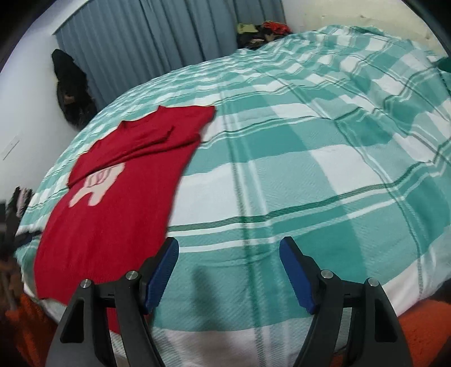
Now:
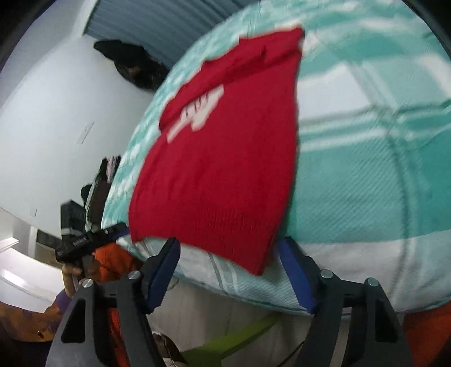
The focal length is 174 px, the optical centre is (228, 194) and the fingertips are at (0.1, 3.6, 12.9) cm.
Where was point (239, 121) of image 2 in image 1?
[126, 208]
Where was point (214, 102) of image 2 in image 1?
[113, 178]
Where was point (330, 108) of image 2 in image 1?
[199, 215]
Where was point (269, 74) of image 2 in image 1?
[166, 159]
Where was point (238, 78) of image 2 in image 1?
[140, 155]
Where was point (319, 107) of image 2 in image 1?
[191, 212]
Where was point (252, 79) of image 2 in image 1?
[150, 162]
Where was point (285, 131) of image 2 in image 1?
[158, 232]
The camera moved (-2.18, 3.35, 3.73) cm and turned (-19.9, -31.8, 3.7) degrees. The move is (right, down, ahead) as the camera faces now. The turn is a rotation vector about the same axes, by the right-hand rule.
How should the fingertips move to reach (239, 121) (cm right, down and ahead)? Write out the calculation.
In image 1: (126, 208)
Lens distortion: too large to triangulate
Depth ≈ 18.2 cm
Right of the camera ≈ 1.2 cm
Down from the camera ≈ -8.1 cm
From the fingertips = (right, down, depth) − fingertips = (1.2, -8.1, 18.2) − (0.1, 3.6, 12.9) = (1.1, -11.7, 5.3) cm
Between the fingers? no
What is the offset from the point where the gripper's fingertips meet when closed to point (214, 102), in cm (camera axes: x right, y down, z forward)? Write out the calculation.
In image 1: (113, 178)
Lens distortion: too large to triangulate
Depth ≈ 25.2 cm
Right of the camera ≈ -2.2 cm
Down from the camera ≈ -14.8 cm
From the fingertips = (right, down, depth) − fingertips = (-2.2, -14.8, 25.2) − (0.1, 3.6, 12.9) = (-2.3, -18.4, 12.3) cm
Between the fingers? no
